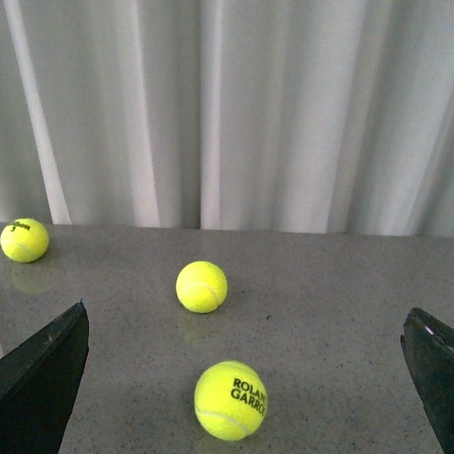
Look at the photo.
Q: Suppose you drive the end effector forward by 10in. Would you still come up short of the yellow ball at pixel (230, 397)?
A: no
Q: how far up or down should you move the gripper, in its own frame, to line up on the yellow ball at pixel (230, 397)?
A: 8.6in down
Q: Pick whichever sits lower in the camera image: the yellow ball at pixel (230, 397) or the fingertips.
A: the yellow ball at pixel (230, 397)
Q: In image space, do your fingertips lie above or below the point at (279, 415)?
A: above
